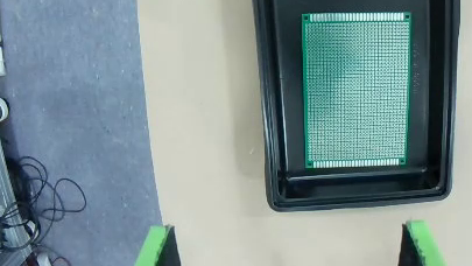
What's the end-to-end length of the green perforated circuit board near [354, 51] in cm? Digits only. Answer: 11.8
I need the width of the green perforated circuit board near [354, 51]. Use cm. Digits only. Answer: 7.9
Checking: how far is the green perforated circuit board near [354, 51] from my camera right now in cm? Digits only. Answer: 30.1
